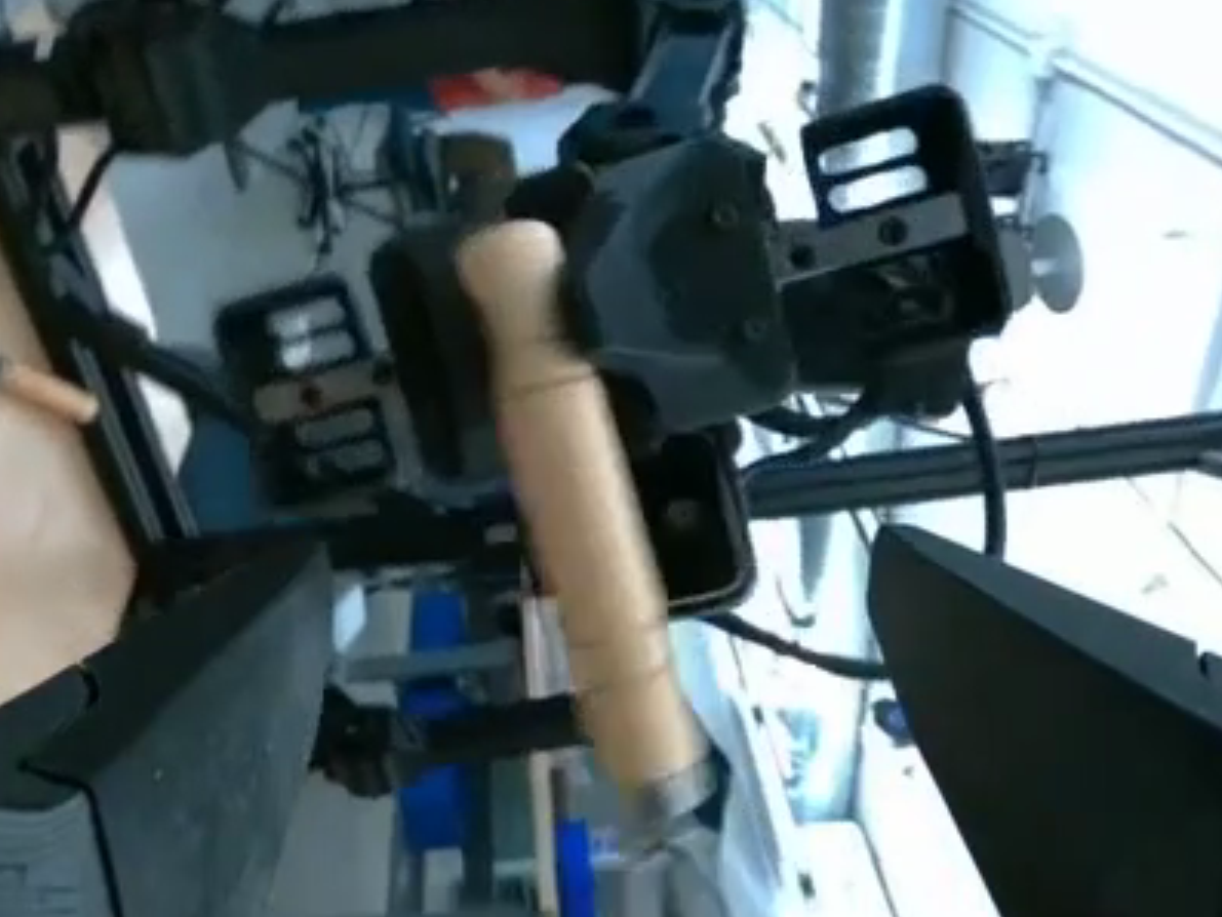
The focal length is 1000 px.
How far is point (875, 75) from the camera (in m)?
4.365
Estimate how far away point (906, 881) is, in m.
4.396
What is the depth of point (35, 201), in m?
0.608
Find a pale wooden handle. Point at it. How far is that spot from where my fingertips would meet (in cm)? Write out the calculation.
Where the fingertips would meet: at (596, 565), depth ≈ 11.0 cm
Pale wooden handle: at (552, 413), depth ≈ 19.1 cm
Forward = object depth − fingertip depth = 19.1 − 11.0 = 8.1 cm
Right of the fingertips ≈ -0.1 cm
Down from the fingertips ≈ -1.5 cm
Distance = √(forward² + right² + down²) = √(8.1² + (-0.1)² + (-1.5)²) = 8.2 cm
